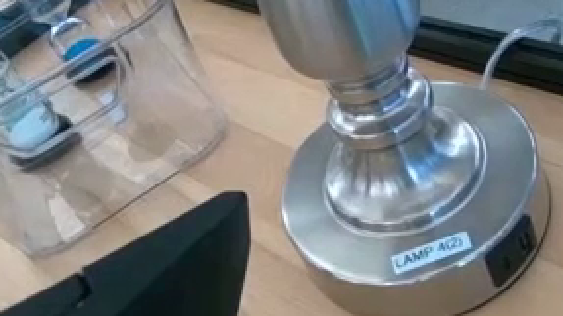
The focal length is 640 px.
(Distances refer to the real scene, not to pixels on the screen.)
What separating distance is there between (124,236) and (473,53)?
23.6cm

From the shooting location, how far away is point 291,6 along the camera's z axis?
22.5 cm

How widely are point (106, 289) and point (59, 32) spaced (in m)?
0.484

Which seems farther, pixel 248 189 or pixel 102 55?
pixel 248 189

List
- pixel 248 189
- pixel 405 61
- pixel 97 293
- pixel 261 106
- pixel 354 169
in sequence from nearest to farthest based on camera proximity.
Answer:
pixel 97 293 → pixel 405 61 → pixel 354 169 → pixel 248 189 → pixel 261 106

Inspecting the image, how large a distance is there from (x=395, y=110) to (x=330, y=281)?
8.5cm

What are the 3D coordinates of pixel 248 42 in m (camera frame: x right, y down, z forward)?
(-0.025, -0.091, 0.505)

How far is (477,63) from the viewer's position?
0.370 meters

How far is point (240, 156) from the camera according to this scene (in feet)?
1.357

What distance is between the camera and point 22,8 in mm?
491

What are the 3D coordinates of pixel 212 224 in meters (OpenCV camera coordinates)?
(-0.009, 0.009, 0.094)

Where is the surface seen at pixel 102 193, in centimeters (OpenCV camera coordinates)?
(-10.2, 2.0, 39.6)

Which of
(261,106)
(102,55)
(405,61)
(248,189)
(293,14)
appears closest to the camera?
(293,14)

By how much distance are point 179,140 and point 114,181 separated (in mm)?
44

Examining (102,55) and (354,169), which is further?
(102,55)

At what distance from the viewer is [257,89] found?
0.456 metres

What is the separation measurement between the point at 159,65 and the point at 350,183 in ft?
0.454

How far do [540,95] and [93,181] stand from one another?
0.857 feet

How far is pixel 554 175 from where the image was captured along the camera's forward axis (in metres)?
0.307

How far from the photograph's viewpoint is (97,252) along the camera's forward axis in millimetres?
403

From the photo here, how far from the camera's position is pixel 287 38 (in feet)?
0.778

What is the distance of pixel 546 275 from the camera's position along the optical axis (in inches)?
10.79

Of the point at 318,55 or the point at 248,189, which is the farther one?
the point at 248,189
